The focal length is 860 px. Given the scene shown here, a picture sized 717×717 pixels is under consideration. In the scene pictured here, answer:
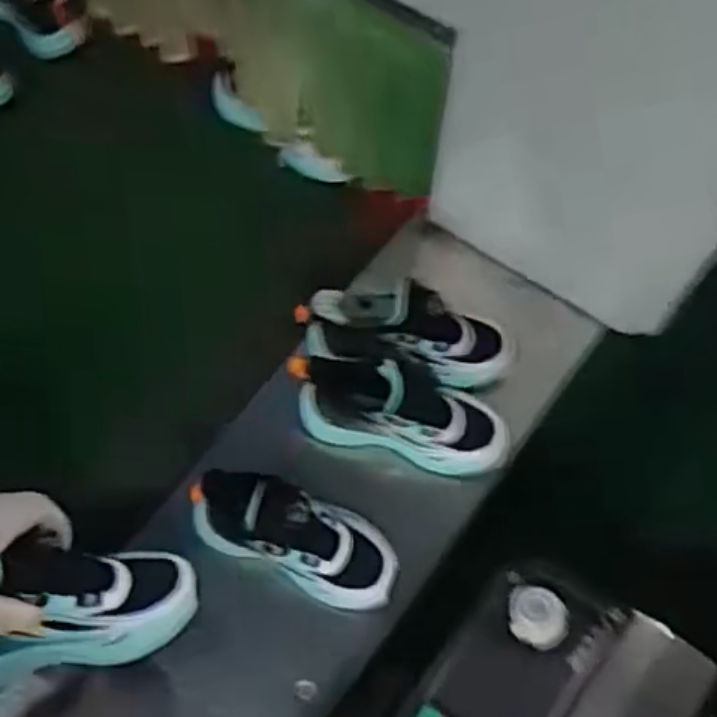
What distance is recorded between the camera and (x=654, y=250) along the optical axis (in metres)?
0.888

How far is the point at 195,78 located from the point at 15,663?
663mm

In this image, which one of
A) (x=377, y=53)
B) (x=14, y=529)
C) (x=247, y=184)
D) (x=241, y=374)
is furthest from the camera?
(x=241, y=374)

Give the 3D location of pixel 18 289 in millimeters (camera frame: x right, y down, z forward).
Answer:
(-404, -82, 1011)

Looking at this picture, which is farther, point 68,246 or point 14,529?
point 68,246

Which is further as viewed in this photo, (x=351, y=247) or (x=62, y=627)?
(x=351, y=247)

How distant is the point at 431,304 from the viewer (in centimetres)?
76.8

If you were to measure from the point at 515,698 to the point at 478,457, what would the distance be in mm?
245

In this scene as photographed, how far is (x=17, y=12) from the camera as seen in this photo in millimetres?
1036

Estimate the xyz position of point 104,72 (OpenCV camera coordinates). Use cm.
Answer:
(-30.0, -33.7, 100.9)

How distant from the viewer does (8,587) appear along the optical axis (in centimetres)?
57.7

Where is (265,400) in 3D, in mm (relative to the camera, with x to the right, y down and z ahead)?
(-88, 40, 810)

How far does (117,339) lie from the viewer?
3.432ft

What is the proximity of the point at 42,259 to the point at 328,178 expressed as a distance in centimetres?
34.4

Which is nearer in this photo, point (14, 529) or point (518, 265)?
point (14, 529)

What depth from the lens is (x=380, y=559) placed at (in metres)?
0.738

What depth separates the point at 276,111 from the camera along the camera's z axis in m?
0.965

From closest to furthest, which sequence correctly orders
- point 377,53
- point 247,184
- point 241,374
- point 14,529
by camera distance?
point 14,529 < point 377,53 < point 247,184 < point 241,374

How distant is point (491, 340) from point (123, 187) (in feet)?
1.396

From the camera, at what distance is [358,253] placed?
963 mm

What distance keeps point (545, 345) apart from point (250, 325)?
350mm

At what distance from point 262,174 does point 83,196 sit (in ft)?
0.655

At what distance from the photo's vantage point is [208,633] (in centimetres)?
79.9
